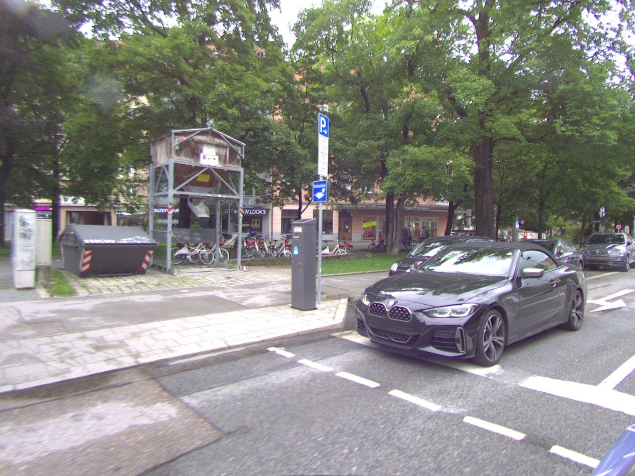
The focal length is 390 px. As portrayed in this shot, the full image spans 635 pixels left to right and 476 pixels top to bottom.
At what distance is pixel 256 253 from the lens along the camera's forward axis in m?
17.2

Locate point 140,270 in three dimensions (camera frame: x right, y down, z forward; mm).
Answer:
(-5034, 885, 11320)

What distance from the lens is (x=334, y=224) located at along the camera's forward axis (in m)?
42.8

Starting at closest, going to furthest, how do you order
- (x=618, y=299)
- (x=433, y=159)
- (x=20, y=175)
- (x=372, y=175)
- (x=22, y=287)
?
(x=22, y=287) < (x=618, y=299) < (x=433, y=159) < (x=372, y=175) < (x=20, y=175)

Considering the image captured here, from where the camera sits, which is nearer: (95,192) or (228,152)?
(228,152)

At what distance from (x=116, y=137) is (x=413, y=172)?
12.8 m

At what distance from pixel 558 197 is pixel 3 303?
111 ft

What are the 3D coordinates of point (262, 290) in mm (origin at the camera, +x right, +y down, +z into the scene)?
(-1314, 1208, 9487)

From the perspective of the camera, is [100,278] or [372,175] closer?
[100,278]

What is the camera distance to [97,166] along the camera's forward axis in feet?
54.9

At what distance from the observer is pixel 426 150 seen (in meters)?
15.7

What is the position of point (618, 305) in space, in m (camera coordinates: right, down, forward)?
(6.58, 1.41, 8.51)

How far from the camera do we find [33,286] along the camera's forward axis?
8.51m

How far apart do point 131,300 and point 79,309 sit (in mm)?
1037

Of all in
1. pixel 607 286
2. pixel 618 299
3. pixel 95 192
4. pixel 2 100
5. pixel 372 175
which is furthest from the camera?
pixel 95 192

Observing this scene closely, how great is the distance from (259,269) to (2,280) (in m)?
7.02

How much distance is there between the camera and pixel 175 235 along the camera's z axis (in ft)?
44.3

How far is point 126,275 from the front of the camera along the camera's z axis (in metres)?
11.1

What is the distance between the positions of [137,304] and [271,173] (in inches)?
386

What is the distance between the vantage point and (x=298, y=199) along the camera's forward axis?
42.9 m

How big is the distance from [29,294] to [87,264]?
2.34m

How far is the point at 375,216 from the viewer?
42.6m
